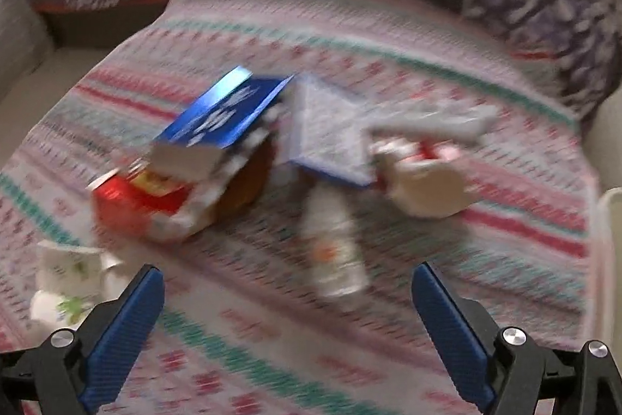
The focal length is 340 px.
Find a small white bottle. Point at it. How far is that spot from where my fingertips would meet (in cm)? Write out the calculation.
Where the fingertips would meet: pixel (288, 265), depth ≈ 13.1 cm
Small white bottle: pixel (338, 276), depth ≈ 18.9 cm
Forward = object depth - fingertip depth = 18.9 - 13.1 = 5.8 cm
Right of the fingertips ≈ 2.9 cm
Down from the fingertips ≈ 2.2 cm
Distance = √(forward² + right² + down²) = √(5.8² + 2.9² + 2.2²) = 6.8 cm
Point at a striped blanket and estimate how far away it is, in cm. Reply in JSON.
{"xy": [263, 404], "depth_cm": 17.3}
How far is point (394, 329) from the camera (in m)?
0.19
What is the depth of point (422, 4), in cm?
42.0
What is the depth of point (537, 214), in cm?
22.1
